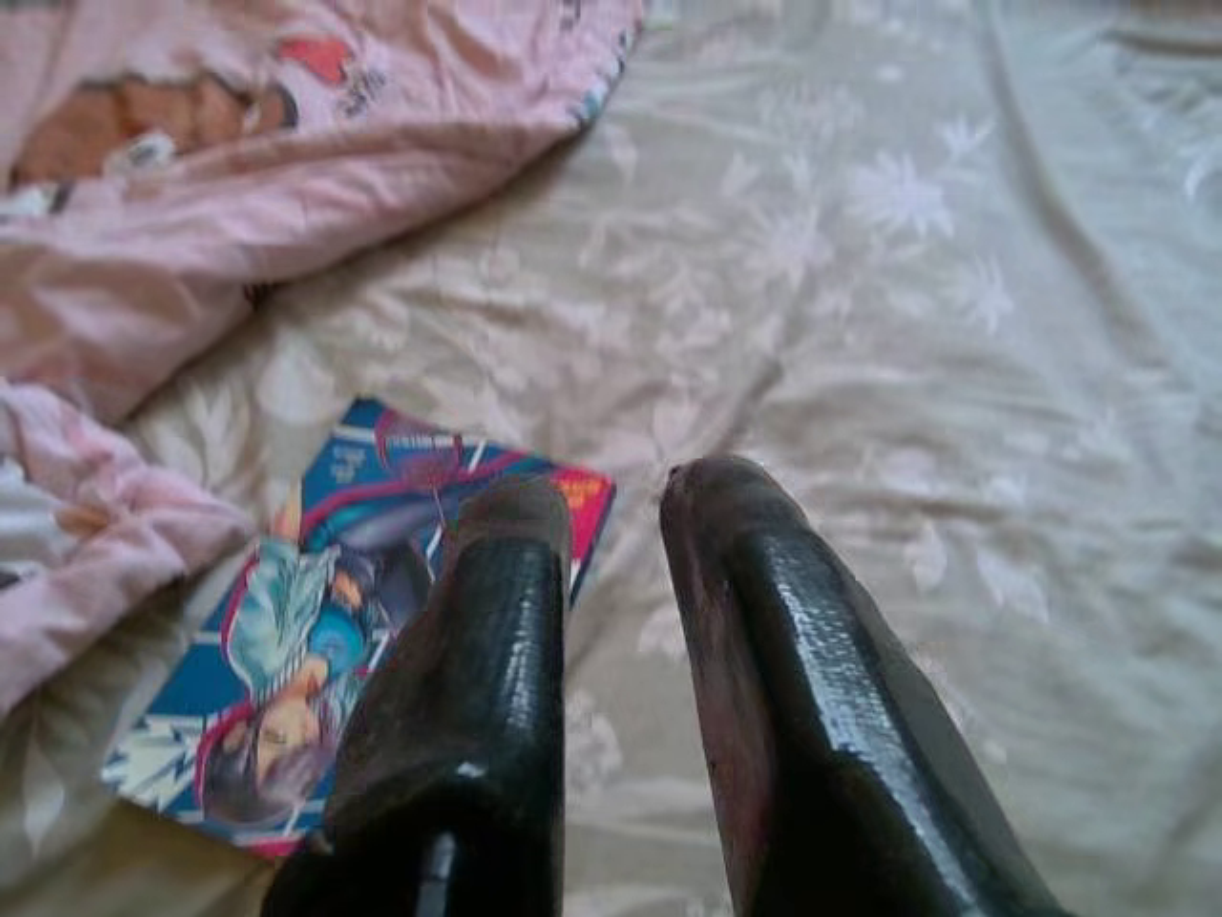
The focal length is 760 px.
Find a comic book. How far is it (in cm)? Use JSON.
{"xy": [344, 629], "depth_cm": 33.8}
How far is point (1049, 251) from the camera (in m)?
0.505
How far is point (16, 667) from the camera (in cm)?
30.1
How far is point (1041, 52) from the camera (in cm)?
63.7
